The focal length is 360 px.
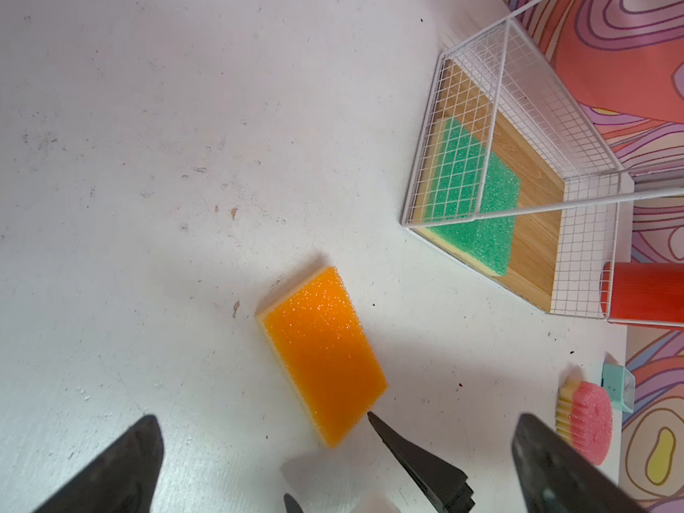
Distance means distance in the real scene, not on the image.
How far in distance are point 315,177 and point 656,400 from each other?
2.613 feet

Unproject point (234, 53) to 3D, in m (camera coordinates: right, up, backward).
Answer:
(-0.079, 0.140, -0.252)

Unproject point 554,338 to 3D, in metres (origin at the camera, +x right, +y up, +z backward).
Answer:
(0.310, -0.111, -0.533)

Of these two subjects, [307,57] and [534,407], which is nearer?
[307,57]

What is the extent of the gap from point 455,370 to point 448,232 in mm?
149

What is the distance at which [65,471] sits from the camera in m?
0.197

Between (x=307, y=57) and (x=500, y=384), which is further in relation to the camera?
(x=500, y=384)

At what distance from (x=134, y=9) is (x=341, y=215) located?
0.196 meters

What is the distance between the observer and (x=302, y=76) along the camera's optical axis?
0.287m

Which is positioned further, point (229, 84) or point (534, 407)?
point (534, 407)

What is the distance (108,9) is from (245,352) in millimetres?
223

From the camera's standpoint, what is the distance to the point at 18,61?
182mm

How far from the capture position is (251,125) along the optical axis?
260mm

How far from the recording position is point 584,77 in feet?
1.976

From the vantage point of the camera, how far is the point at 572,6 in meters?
0.503

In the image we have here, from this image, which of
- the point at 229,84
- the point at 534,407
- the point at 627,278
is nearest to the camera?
the point at 229,84

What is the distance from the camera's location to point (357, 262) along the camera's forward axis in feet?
1.044

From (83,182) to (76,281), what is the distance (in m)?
0.053

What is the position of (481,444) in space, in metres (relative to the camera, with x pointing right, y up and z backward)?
(0.159, -0.199, -0.422)

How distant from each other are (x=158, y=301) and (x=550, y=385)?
52.7 centimetres

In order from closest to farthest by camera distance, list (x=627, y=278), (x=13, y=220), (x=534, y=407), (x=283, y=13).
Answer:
(x=13, y=220), (x=283, y=13), (x=534, y=407), (x=627, y=278)

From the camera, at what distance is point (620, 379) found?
611 mm

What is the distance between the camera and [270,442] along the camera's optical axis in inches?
10.58
